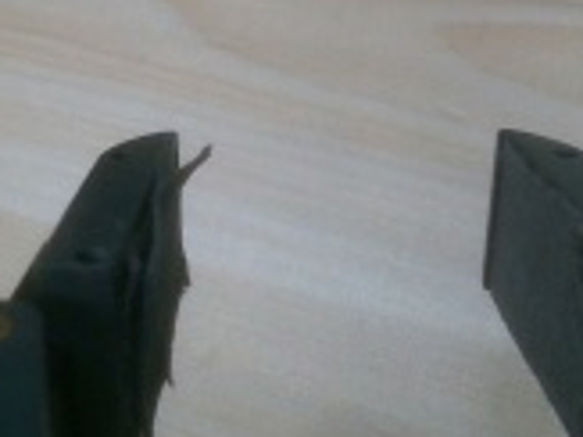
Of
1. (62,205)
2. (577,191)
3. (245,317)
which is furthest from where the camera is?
(62,205)

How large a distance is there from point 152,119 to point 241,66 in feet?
0.08

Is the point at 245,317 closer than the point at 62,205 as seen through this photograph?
Yes

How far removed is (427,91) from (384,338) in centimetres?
5.4

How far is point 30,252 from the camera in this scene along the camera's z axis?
17.6 cm

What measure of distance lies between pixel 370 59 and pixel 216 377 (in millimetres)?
77

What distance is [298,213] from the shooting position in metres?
0.16

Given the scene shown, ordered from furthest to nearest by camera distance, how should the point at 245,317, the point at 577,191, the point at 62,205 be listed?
the point at 62,205 → the point at 245,317 → the point at 577,191

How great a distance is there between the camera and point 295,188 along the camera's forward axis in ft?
0.55

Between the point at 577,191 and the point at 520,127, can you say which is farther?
the point at 520,127

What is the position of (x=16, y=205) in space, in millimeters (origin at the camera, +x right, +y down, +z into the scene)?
(-65, -3, 182)

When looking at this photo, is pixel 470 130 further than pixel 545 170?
Yes

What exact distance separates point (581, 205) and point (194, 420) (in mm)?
95

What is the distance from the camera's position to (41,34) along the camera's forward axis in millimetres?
203

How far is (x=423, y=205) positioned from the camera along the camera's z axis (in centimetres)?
15.8

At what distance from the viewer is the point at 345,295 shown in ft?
0.51

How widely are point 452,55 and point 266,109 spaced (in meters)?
0.04

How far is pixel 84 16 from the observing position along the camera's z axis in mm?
201

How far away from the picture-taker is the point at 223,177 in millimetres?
172

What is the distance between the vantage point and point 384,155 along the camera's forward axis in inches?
6.48

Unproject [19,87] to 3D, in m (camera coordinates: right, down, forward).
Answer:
(-0.071, -0.034, 0.197)

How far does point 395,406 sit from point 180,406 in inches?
1.63

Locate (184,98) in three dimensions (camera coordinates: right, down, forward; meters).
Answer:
(-0.026, -0.029, 0.183)
